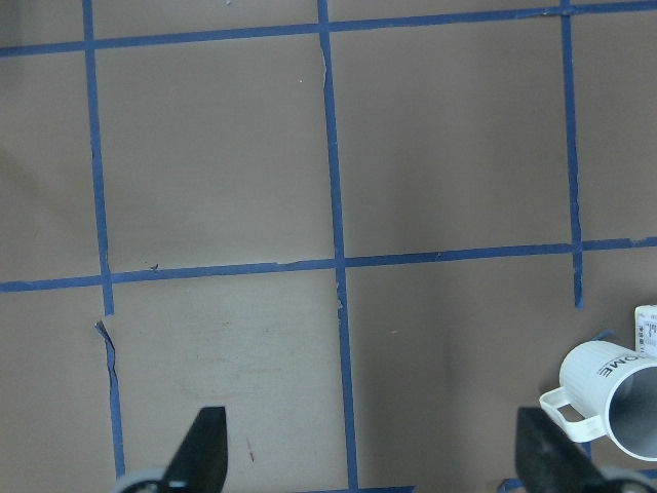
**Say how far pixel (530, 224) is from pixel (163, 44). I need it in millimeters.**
about 415 mm

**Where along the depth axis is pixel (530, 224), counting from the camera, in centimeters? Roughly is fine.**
about 48 cm

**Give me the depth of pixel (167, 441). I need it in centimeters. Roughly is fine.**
about 49 cm

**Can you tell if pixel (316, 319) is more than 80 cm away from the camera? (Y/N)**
N

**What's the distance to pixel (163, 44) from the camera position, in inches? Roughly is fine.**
about 19 in

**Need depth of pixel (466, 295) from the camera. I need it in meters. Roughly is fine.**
about 0.49 m

